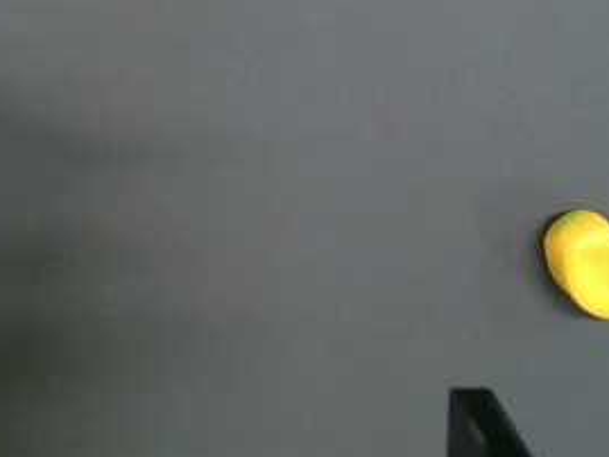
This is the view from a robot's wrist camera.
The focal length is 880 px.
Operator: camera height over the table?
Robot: 61 centimetres.
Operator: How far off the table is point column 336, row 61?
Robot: 0 centimetres.
